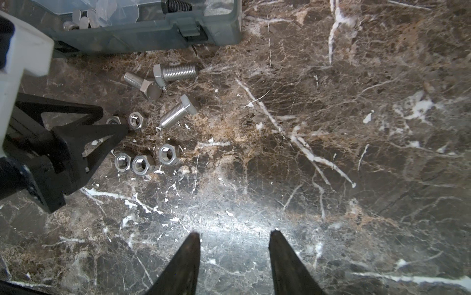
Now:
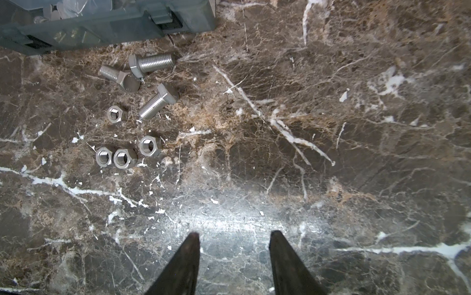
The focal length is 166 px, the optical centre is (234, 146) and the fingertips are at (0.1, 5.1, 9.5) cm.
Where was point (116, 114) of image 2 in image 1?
[137, 120]
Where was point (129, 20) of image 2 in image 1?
[157, 31]
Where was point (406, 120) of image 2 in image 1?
[433, 146]
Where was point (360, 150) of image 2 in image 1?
[383, 173]
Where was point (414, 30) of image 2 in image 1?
[445, 55]
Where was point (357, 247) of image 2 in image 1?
[375, 272]
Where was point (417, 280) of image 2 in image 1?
out of view
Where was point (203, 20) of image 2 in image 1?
[229, 34]
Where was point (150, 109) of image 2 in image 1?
[171, 118]
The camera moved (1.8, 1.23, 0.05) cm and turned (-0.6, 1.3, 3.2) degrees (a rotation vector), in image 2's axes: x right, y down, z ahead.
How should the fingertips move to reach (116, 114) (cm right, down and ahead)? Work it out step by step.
In image 1: (137, 120)
Lens distortion: small
With the camera's turn undone = (137, 120) rotated by (0.6, -1.3, -3.2) degrees = (130, 123)
Disparity in x = 130 − 116 = 14 px
Pixels from centre = 130 − 234 = -104 px
Depth = (focal length × move right − pixels from centre × move ahead) ÷ disparity = (166 × 1.8 − (-104) × 0.05) ÷ 14 = (298.8 − (-5.2)) ÷ 14 = 304 ÷ 14 = 21.7 cm
Right of the camera ≈ -15.5 cm
Down from the camera ≈ -3.9 cm
From the fingertips = (right, down, depth) − fingertips = (-15.5, -3.9, 21.7) − (0.1, 5.1, 9.5) = (-15.6, -9.0, 12.2) cm
Would the fingertips close on that exact spot? no
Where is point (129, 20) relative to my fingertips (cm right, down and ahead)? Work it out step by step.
In image 1: (157, 31)
Lens distortion: small, but non-square pixels can throw off triangulation
Estimated depth ≈ 17.4 cm
Right of the camera ≈ -11.1 cm
Down from the camera ≈ -12.3 cm
From the fingertips = (right, down, depth) − fingertips = (-11.1, -12.3, 17.4) − (0.1, 5.1, 9.5) = (-11.2, -17.4, 7.9) cm
Would the fingertips close on that exact spot? no
